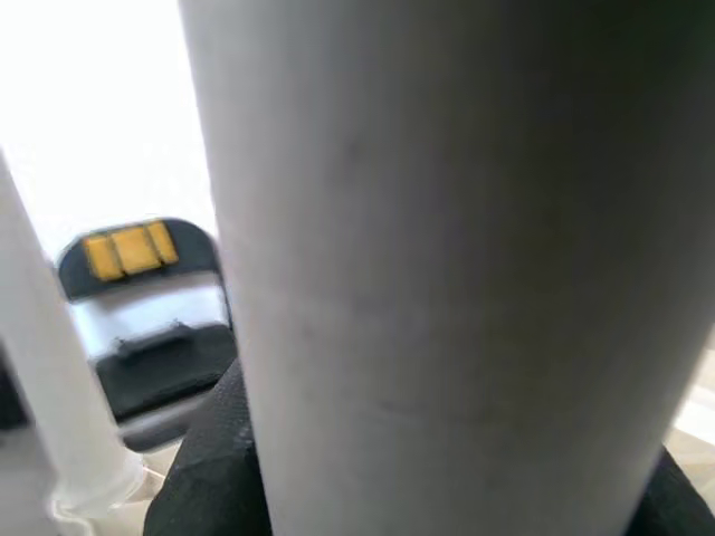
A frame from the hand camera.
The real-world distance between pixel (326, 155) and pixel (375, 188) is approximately 0.8 centimeters.
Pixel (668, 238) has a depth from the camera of 6.4 centimeters.
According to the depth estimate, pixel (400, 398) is 7.2 centimeters from the camera.
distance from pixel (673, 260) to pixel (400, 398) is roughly 4.6 centimeters
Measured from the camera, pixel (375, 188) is 6.1 centimeters away.
